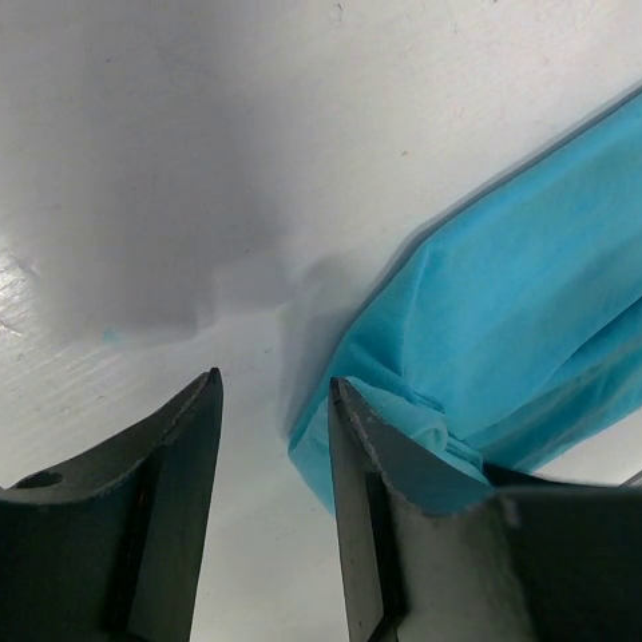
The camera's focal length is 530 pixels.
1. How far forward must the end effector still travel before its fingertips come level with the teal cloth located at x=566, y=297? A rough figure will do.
7 centimetres or so.
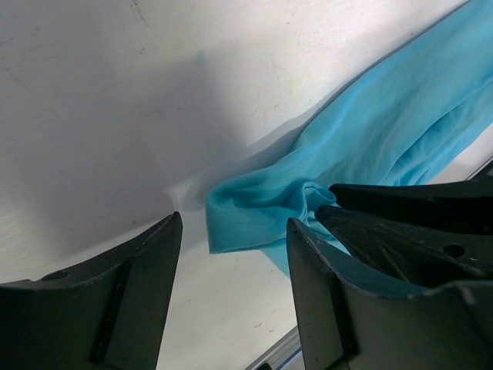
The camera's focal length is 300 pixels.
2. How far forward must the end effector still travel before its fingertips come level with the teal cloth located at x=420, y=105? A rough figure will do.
13 centimetres or so.
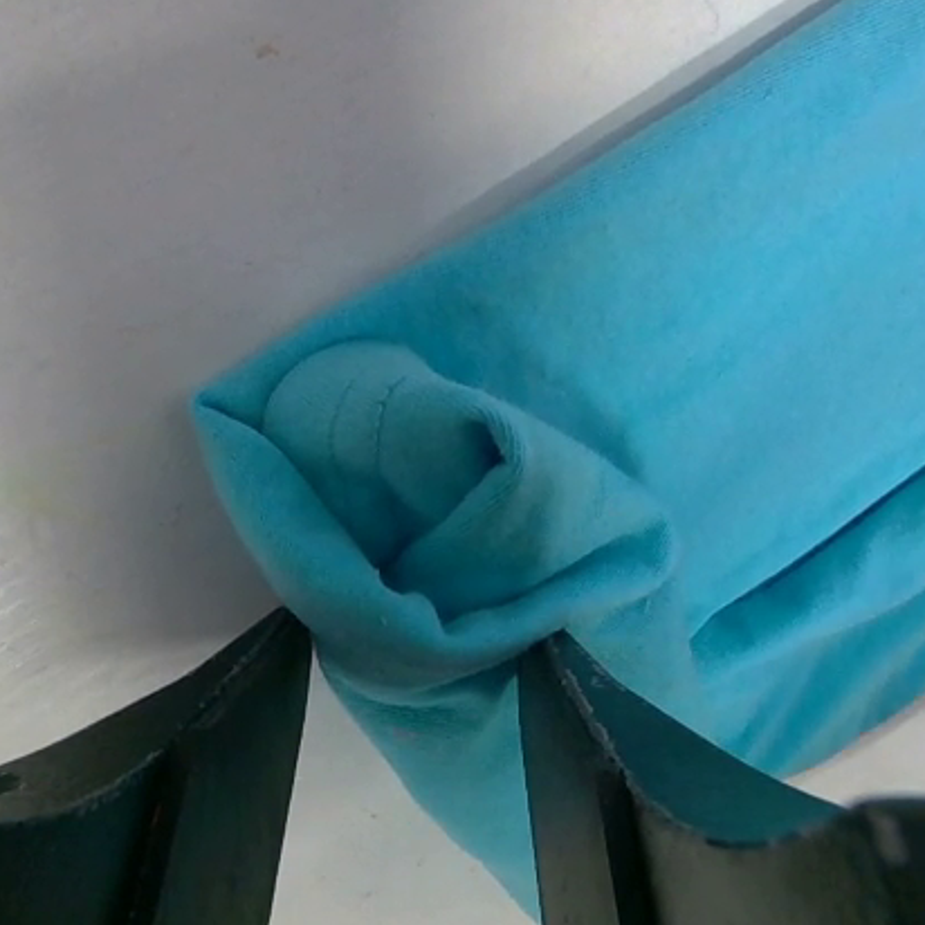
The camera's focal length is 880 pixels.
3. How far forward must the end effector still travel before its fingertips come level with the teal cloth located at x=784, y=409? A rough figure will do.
4 centimetres or so.
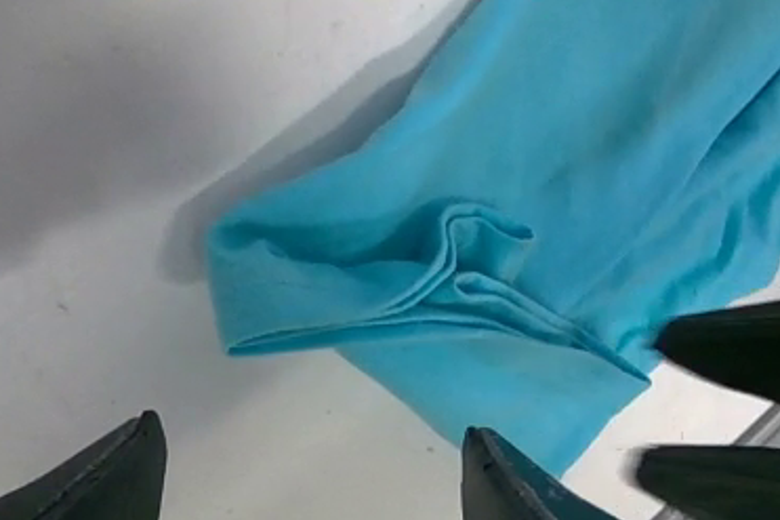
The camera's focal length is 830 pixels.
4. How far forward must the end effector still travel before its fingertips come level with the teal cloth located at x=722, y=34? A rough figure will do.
18 centimetres or so.
